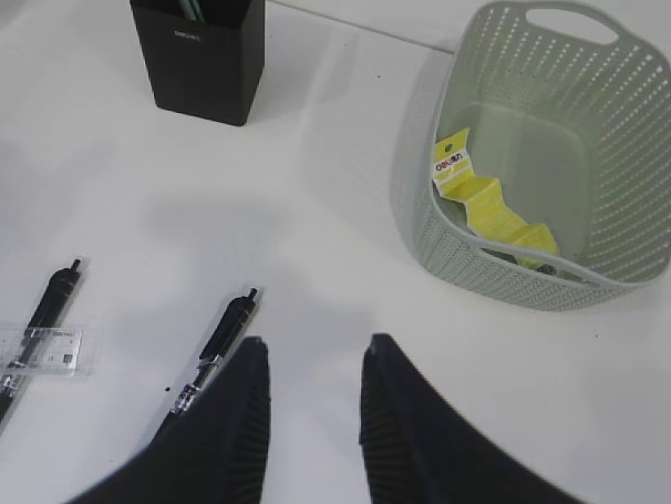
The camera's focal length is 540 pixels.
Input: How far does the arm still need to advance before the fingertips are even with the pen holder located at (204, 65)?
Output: approximately 0.303 metres
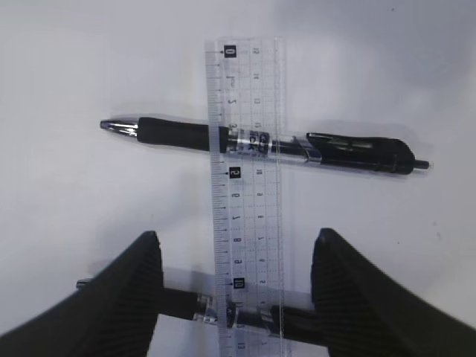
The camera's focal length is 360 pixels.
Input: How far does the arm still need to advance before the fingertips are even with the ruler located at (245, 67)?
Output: approximately 0.058 metres
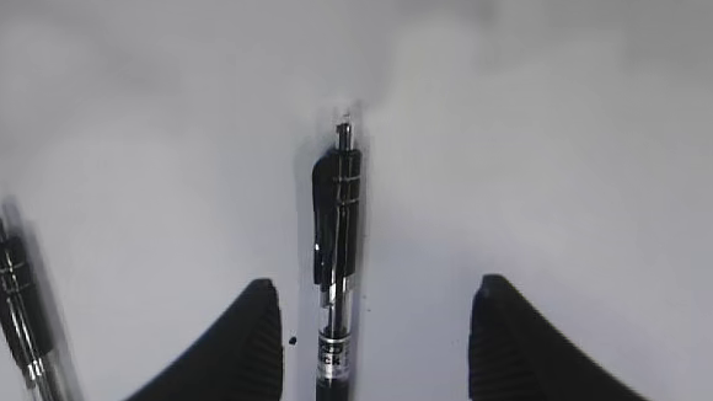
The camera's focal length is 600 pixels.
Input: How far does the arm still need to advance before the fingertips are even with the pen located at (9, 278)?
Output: approximately 0.075 metres
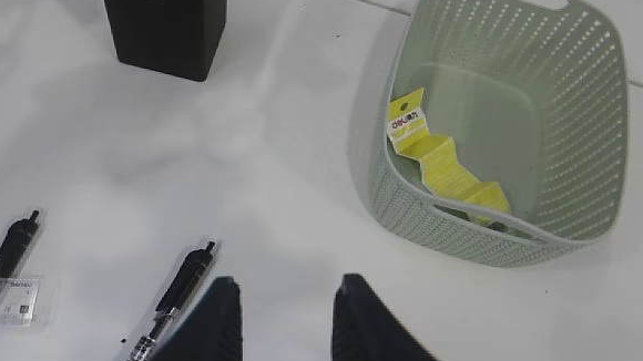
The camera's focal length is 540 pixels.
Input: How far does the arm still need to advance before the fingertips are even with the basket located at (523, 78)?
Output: approximately 0.359 metres
